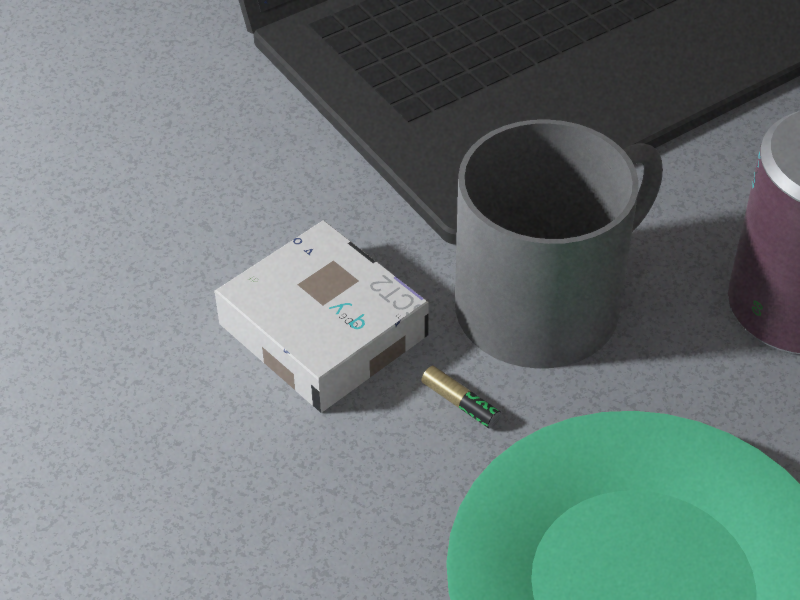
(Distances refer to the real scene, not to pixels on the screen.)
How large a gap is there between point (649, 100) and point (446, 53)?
0.128m

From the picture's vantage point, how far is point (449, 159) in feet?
2.804

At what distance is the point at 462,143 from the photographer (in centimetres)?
86.4

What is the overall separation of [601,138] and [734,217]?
0.429 feet

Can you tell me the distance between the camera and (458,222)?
74.2 centimetres

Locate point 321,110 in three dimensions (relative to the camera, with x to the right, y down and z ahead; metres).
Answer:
(-0.047, -0.113, 0.894)

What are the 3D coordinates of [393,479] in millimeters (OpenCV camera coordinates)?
(-3, 87, 722)

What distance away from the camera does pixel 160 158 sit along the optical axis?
2.871 feet

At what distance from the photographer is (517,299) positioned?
73.2 cm

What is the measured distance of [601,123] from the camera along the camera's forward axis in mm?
874

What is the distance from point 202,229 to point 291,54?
0.146 meters

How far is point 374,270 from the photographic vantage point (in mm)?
776

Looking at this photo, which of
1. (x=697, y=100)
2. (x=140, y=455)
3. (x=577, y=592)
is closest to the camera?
(x=577, y=592)

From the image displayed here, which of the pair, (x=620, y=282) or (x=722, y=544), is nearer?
(x=722, y=544)

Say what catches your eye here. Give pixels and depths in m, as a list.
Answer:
- box (322,314): 0.756 m

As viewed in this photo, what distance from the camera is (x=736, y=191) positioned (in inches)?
33.56

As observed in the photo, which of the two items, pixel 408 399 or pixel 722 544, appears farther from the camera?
pixel 408 399

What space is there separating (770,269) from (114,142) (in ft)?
1.276
